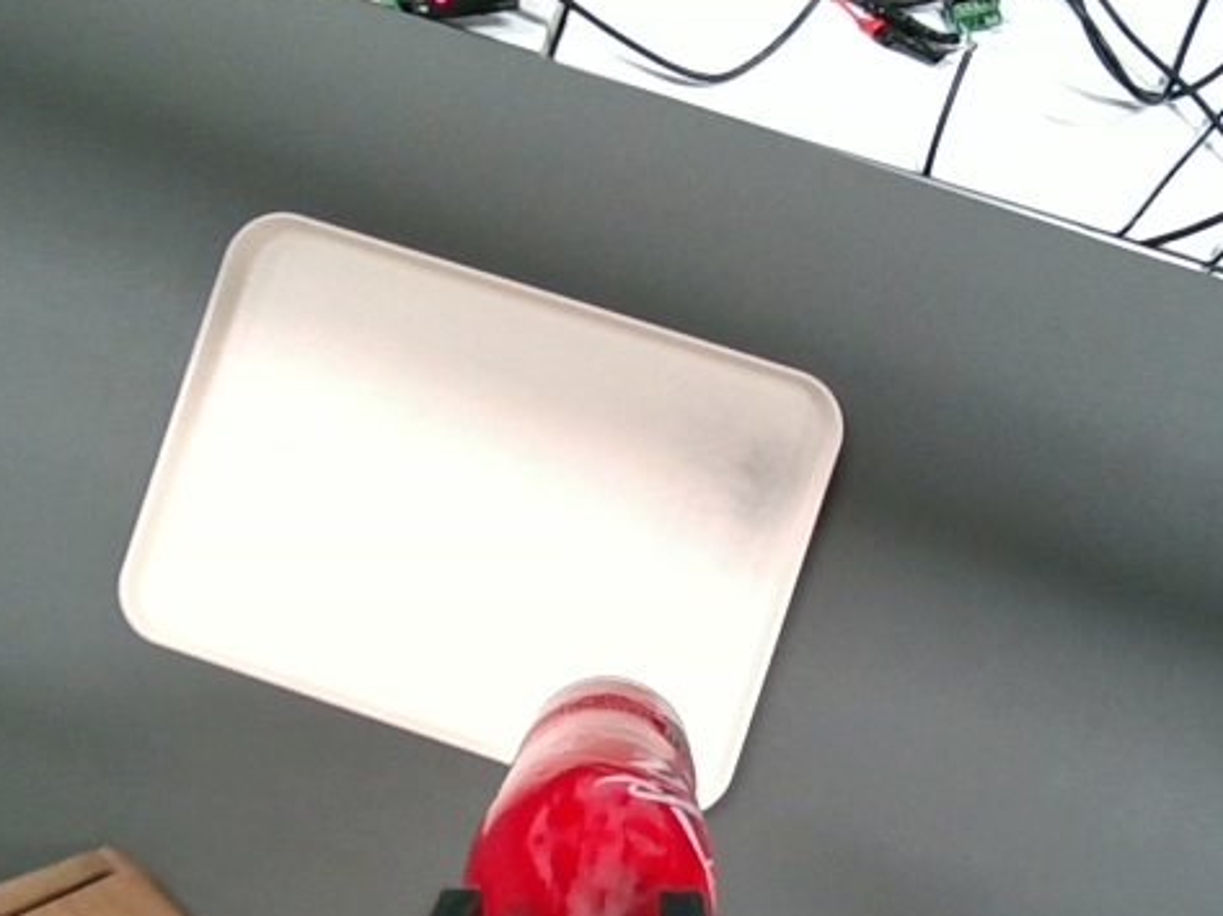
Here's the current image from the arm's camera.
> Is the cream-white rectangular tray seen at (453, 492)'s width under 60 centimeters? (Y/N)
Y
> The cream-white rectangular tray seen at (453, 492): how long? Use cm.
Based on the photo, the length of the cream-white rectangular tray seen at (453, 492) is estimated at 38.5 centimeters.
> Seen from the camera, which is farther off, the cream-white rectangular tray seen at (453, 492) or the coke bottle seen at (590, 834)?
Of the cream-white rectangular tray seen at (453, 492) and the coke bottle seen at (590, 834), the camera is farther from the cream-white rectangular tray.
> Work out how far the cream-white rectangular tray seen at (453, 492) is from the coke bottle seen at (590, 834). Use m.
Taking depth into account, the cream-white rectangular tray seen at (453, 492) and the coke bottle seen at (590, 834) are 0.449 meters apart.
